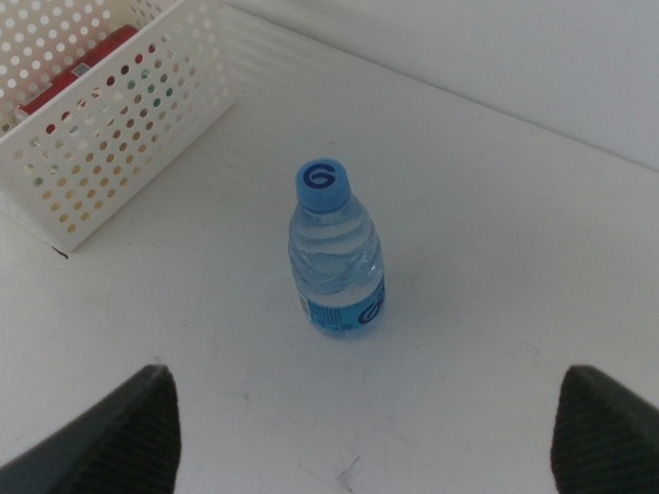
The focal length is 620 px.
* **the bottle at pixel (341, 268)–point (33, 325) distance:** 28 centimeters
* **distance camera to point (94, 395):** 47 centimeters
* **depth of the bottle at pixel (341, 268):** 39 centimeters
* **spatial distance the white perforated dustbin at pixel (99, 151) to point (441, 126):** 31 centimeters
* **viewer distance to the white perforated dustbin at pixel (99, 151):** 51 centimeters
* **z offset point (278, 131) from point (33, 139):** 17 centimeters
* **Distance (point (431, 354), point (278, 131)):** 28 centimeters
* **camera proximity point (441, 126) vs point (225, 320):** point (225, 320)
